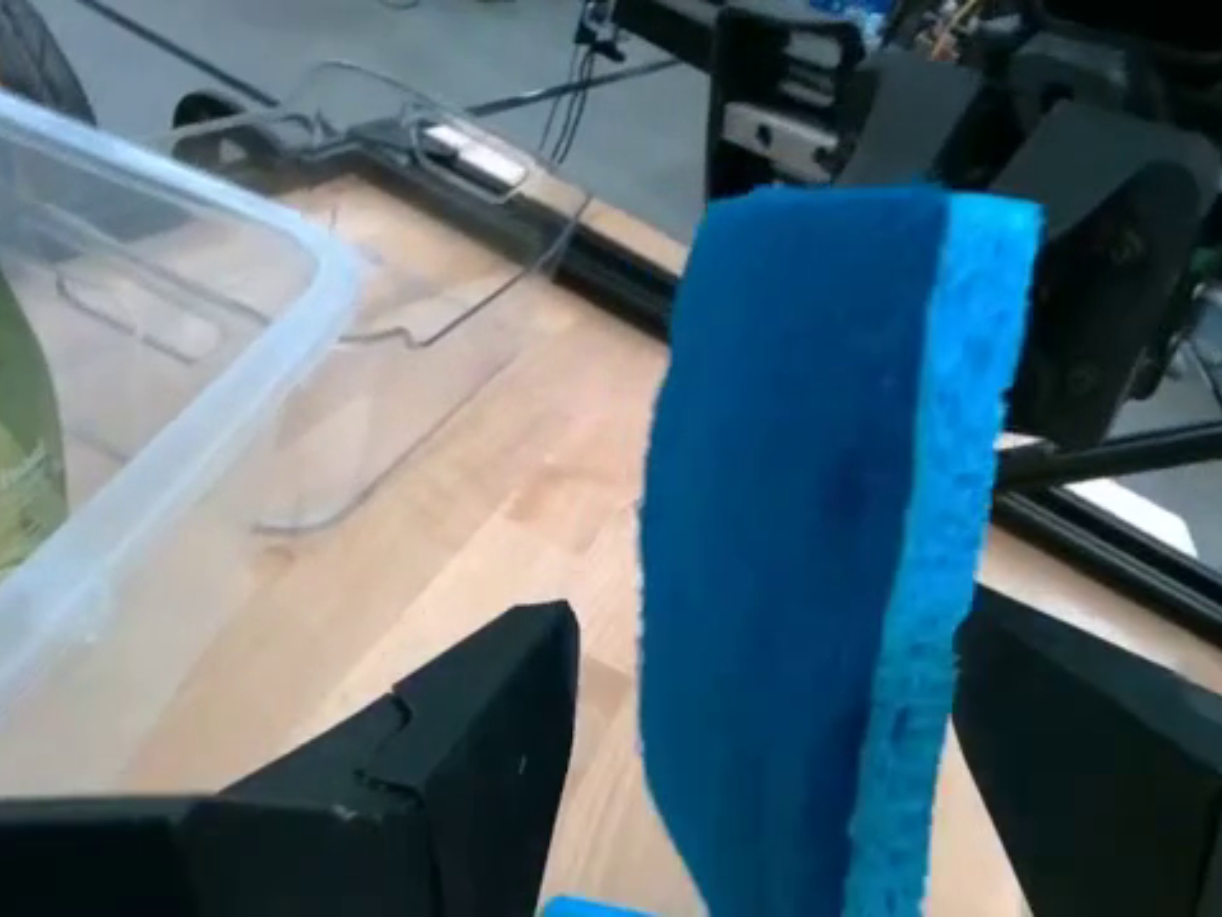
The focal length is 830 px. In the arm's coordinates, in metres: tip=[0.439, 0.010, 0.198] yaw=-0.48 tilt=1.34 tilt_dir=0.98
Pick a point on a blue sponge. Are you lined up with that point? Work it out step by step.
Blue sponge: at (851, 306)
Spot straight below the gripper: (749, 609)
Gap right in the image: about -0.008 m (measured in the arm's xy plane; from this camera angle, the point appears right of the landing spot)
Gap up in the image: about 0.004 m
Image right, in the arm's axes = (cos(yaw), sin(yaw)) = (cos(-0.48), sin(-0.48)) = (0.887, -0.462)
Image up, in the arm's axes = (-sin(yaw), cos(yaw)) = (0.462, 0.887)
Move = gap right * image right + gap up * image up = -0.008 * (0.887, -0.462) + 0.004 * (0.462, 0.887) = (-0.005, 0.007) m
Goal = tip + move = (0.439, 0.010) + (-0.005, 0.007) = (0.434, 0.017) m
Distance to move = sqrt((-0.005)^2 + 0.007^2) = 0.009 m
Lined up (within 0.02 m)? 0.009 < 0.02, so yes
